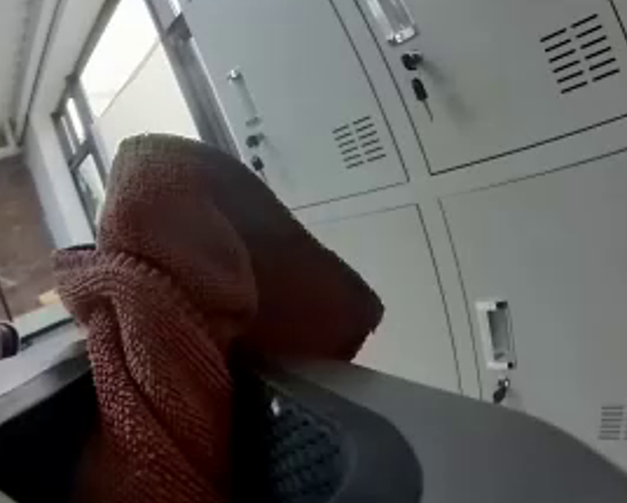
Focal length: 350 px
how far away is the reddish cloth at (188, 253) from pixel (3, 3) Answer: approximately 289.7 centimeters
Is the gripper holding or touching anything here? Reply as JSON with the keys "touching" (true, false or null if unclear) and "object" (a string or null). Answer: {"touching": true, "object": "reddish-brown cloth"}
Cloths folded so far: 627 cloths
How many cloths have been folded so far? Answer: 627 cloths
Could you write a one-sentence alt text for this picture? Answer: A reddish-brown textured cloth bunched up in front of pale grey lockers, with a bright window to the left.
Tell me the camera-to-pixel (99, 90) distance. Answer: approximately 219.7 centimeters
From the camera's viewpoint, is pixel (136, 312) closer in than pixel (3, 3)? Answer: yep
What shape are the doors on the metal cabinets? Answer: Rectangular
